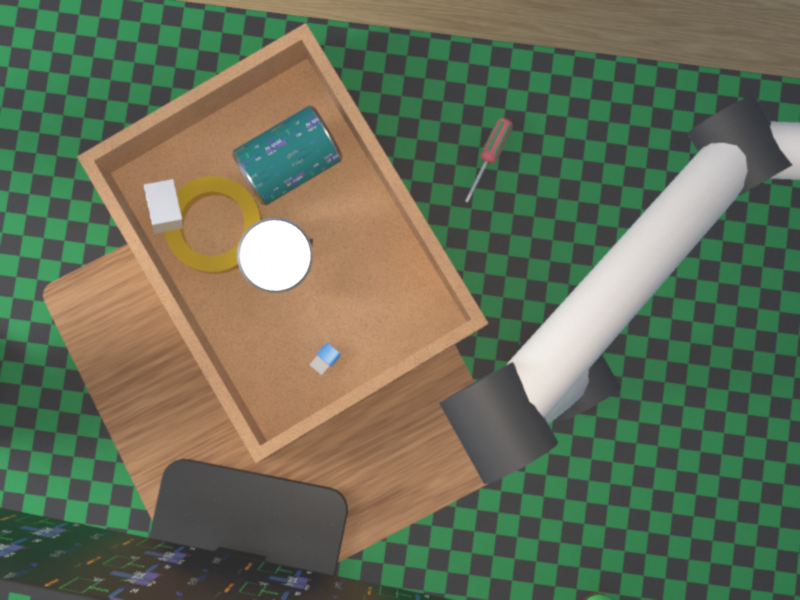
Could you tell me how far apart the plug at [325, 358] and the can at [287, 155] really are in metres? Around 0.24 meters.
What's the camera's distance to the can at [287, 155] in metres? Around 1.25 meters.
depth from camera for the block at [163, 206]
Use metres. Around 1.25 meters.
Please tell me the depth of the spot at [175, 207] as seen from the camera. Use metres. Around 1.25 meters.
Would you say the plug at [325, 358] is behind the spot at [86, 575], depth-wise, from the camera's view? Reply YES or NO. YES.
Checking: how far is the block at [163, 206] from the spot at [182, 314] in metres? Around 0.12 meters.
